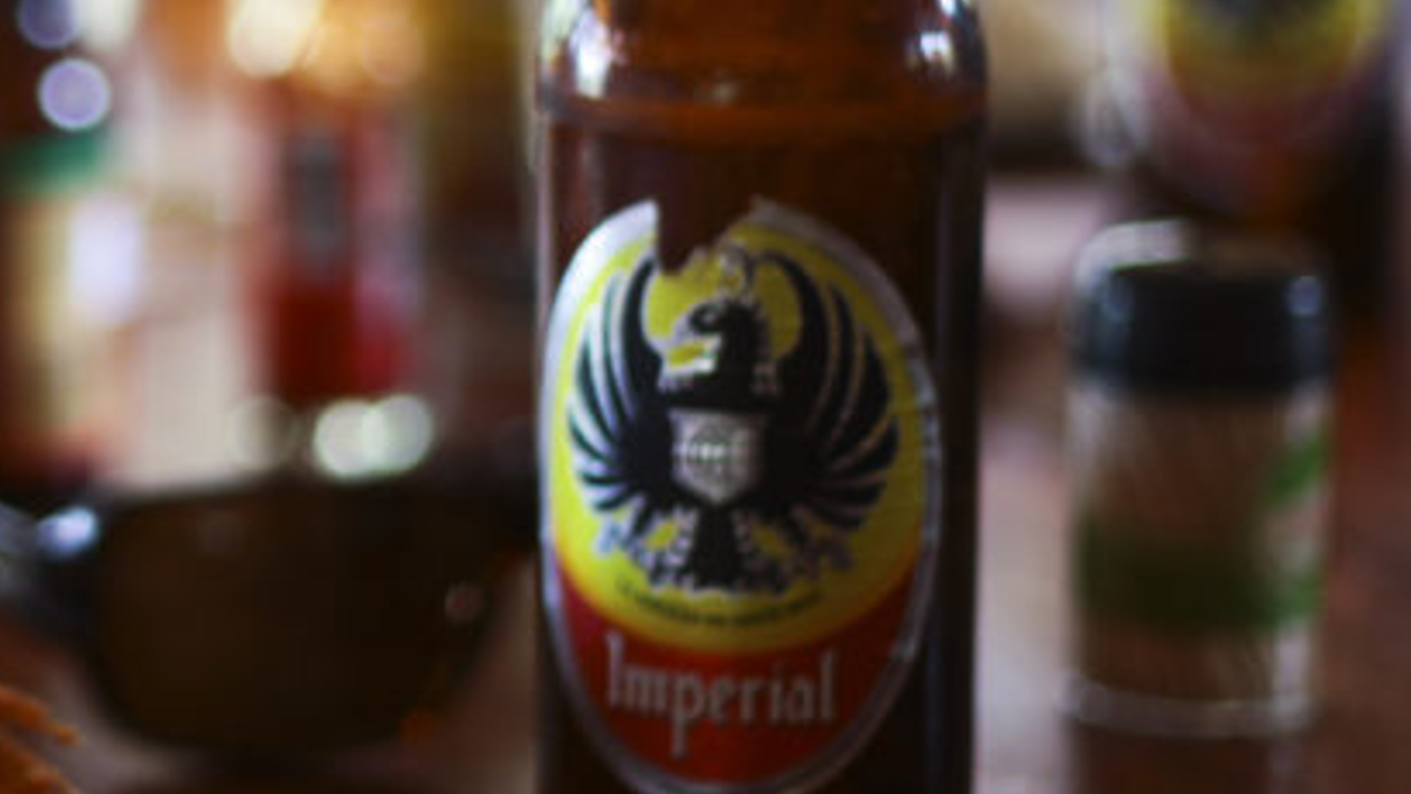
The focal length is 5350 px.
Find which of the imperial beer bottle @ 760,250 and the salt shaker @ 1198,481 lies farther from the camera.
The salt shaker.
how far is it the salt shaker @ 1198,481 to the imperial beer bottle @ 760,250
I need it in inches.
5.7 inches.
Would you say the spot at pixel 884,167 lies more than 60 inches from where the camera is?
No.
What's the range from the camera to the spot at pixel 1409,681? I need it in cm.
81.4 centimetres.
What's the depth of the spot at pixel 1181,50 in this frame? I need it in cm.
99.0 centimetres.
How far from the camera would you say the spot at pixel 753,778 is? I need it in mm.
685 millimetres.
